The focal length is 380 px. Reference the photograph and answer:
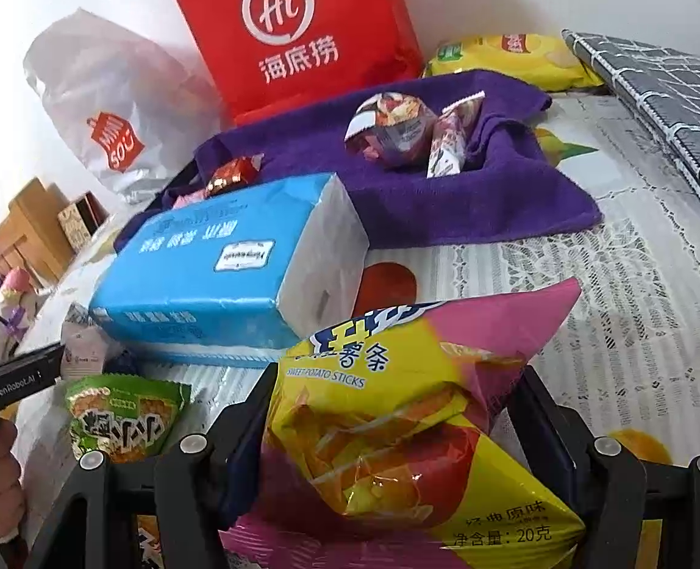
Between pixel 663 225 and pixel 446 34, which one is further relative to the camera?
pixel 446 34

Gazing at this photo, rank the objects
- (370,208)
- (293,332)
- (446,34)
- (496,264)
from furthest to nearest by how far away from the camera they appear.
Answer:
(446,34)
(370,208)
(496,264)
(293,332)

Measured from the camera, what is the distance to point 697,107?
174 mm

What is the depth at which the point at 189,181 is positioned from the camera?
39.4 cm

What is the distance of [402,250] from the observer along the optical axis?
21.0 cm

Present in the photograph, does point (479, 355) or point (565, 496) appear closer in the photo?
point (565, 496)

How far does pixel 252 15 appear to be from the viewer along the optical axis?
313mm

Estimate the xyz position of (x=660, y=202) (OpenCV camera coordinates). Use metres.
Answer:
(0.176, -0.047, 0.157)

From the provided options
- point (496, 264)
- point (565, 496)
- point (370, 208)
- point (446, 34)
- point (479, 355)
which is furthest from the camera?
point (446, 34)

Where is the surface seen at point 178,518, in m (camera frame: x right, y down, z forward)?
(-0.033, 0.042, 0.054)

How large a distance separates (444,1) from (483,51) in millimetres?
114

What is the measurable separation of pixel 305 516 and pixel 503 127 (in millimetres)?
219

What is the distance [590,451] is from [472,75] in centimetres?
33.3

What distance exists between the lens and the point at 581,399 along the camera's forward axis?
115 millimetres

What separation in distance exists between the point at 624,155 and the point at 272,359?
0.842 ft

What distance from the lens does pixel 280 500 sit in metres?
0.079

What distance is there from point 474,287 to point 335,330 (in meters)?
0.096

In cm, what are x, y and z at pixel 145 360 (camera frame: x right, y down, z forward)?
(-13.9, 5.1, 22.3)

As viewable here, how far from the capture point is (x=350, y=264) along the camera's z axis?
0.191 metres

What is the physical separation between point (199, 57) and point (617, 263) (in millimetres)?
589

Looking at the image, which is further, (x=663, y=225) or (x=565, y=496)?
(x=663, y=225)

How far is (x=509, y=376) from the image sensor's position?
0.090 m

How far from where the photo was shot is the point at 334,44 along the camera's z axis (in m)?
0.320
